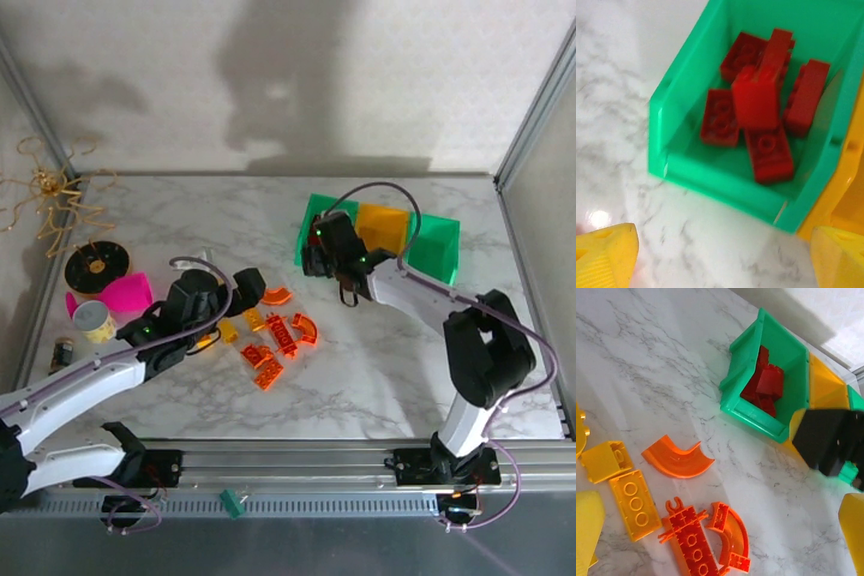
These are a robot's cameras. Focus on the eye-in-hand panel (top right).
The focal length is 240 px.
Verify: the table at (585, 90) has smaller depth from the camera than the end green bin at (672, 120).

no

Which would the camera see as farther away: the spot at pixel (849, 188) or the spot at pixel (662, 54)? Reply in plain English.

Given the spot at pixel (849, 188) and the spot at pixel (662, 54), the farther one from the lens is the spot at pixel (662, 54).

I need to know: is the red bricks at (756, 108) over 12 centimetres from the camera?

yes

Assess if the spot at pixel (669, 176) is at a larger distance from the camera than the spot at pixel (853, 149).

yes

Which one is farther, camera-wise: the spot at pixel (610, 165) or the spot at pixel (676, 271)? Reply in plain English.

In terms of distance to the camera, between the spot at pixel (610, 165) and the spot at pixel (676, 271) the larger belongs to the spot at pixel (610, 165).

Estimate the real-world distance between the end green bin at (672, 120) and the red bricks at (756, 108). Reply in plain English.

The real-world distance between the end green bin at (672, 120) and the red bricks at (756, 108) is approximately 6.4 centimetres.

